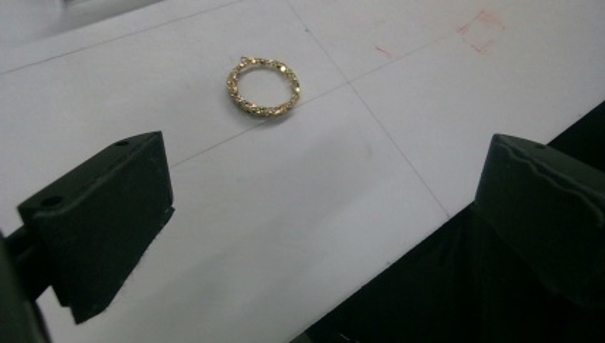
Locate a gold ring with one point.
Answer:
[263, 86]

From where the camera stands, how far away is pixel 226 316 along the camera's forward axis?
0.144 meters

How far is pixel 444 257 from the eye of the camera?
0.175 m

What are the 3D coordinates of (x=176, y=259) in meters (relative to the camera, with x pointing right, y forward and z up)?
(-0.061, 0.149, -0.042)

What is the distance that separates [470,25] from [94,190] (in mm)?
287

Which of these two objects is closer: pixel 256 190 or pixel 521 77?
pixel 256 190

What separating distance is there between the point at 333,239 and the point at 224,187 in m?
0.064

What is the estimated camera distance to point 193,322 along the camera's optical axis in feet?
0.461

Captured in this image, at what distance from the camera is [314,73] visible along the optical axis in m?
0.205

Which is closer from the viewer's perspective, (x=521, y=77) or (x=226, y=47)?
(x=226, y=47)

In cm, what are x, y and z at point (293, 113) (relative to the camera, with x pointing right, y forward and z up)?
(-0.6, 19.1, 3.6)

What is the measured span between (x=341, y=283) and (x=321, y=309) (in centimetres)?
1.6

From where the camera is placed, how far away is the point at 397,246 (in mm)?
172

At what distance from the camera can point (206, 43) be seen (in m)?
0.199

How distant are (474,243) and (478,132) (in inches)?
3.07

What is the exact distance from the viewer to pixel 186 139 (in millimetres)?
172

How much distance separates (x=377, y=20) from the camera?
233mm

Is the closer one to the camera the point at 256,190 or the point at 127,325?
the point at 127,325
